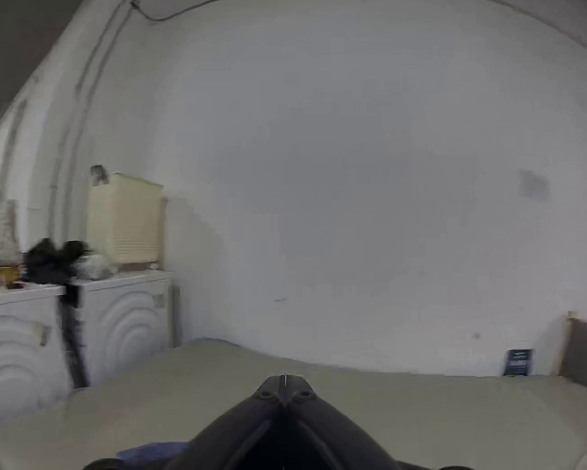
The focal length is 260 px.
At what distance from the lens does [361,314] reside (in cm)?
110.0

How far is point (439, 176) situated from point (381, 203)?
321mm

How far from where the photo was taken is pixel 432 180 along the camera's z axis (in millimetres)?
1067

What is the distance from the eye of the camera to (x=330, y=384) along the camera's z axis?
86.9 cm

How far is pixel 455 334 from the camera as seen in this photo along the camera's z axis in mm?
974

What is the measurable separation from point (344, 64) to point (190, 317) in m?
1.685

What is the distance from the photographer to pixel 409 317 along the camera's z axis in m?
1.041

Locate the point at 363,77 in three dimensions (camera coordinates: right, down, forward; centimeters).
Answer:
(37.0, -85.8, 119.6)

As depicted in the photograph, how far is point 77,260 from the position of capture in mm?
805

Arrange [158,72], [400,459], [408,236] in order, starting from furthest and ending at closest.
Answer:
[158,72], [408,236], [400,459]

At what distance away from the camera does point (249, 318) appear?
1247mm

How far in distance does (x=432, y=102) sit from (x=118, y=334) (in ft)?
6.031

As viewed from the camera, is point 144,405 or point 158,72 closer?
point 144,405

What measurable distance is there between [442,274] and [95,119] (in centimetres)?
295.1

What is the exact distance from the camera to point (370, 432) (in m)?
0.547

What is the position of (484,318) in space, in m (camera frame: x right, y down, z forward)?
(0.911, 0.358, 0.943)

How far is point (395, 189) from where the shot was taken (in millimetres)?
1111

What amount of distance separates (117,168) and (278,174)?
4.342ft

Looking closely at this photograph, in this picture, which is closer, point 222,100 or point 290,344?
point 290,344

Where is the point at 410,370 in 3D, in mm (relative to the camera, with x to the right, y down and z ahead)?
(562, 622, 1006)

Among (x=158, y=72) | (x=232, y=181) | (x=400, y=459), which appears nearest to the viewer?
(x=400, y=459)

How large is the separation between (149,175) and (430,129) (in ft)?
5.457

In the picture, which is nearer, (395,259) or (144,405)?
(144,405)
